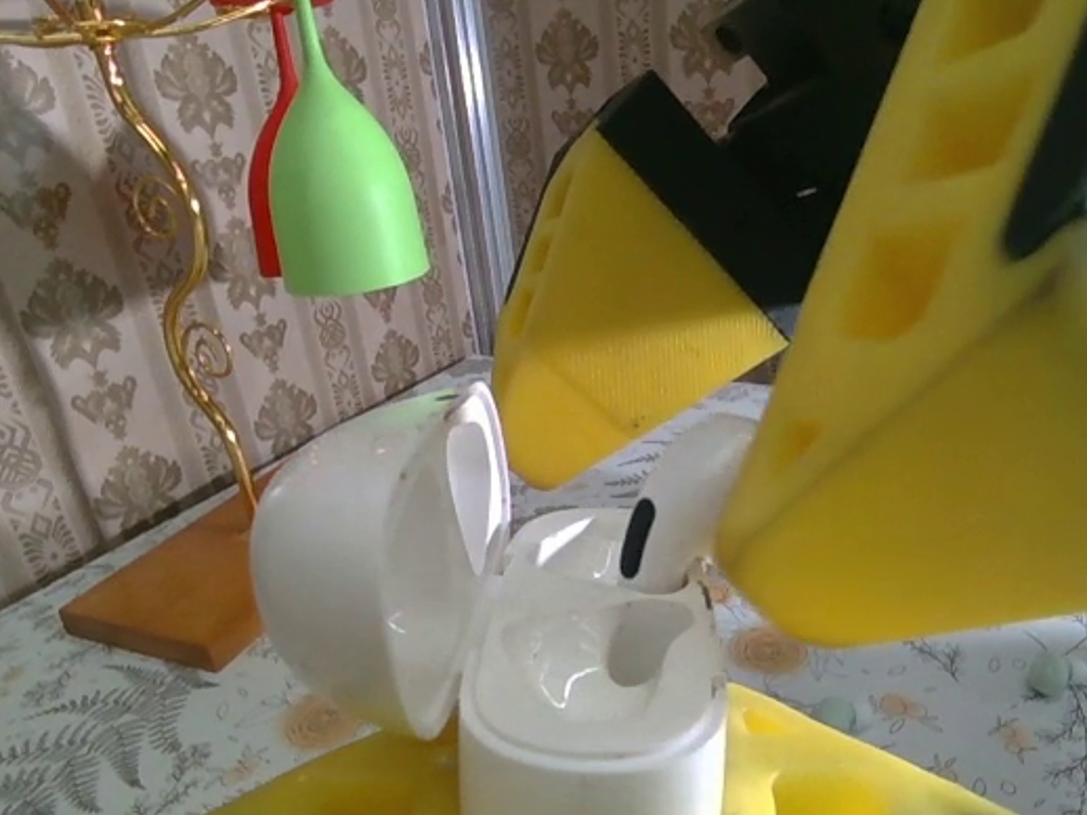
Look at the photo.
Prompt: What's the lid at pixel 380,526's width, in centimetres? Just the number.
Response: 2.2

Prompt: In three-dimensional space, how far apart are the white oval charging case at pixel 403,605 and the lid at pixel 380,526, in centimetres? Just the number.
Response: 0.6

